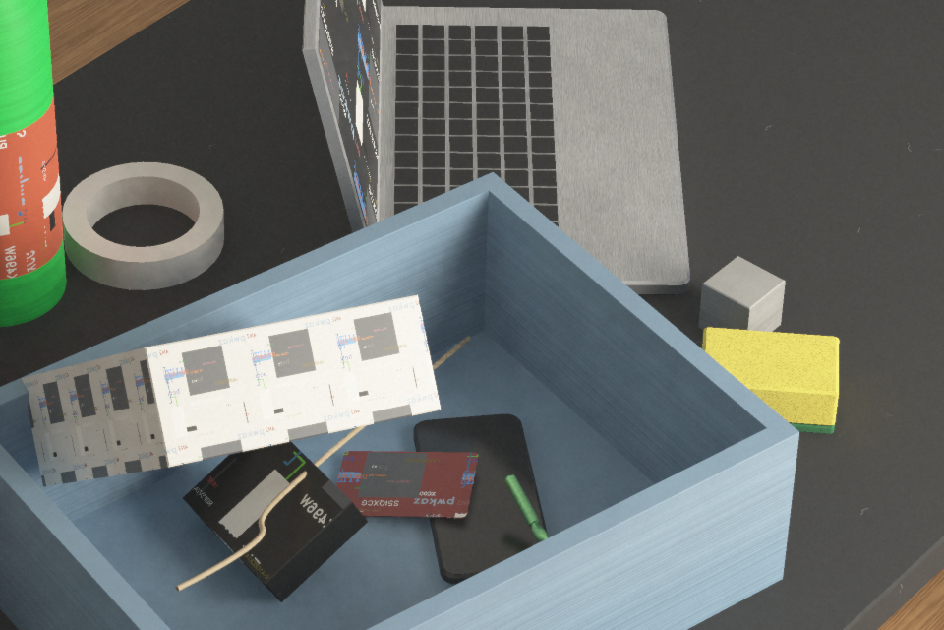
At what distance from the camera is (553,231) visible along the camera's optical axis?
2125mm

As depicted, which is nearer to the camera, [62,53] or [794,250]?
[794,250]

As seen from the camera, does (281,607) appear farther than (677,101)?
No

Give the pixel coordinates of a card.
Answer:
(408, 482)

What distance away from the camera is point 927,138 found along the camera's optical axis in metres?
2.407

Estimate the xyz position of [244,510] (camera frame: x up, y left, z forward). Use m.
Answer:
(-0.117, 0.137, 2.048)

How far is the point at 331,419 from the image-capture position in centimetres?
187.3

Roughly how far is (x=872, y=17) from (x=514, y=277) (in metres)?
0.482

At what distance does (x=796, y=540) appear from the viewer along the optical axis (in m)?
2.092

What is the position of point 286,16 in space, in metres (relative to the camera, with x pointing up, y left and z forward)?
(0.219, 0.136, 2.502)

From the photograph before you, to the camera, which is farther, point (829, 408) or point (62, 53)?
point (62, 53)

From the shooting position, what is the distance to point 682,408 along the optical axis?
2.060 m

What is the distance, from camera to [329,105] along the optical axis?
7.094 ft

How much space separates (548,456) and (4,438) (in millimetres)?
350

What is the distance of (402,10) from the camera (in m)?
2.491

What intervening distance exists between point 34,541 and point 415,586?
0.244 metres

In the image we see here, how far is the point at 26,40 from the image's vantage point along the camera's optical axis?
2.098 m

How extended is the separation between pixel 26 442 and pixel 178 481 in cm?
12.7
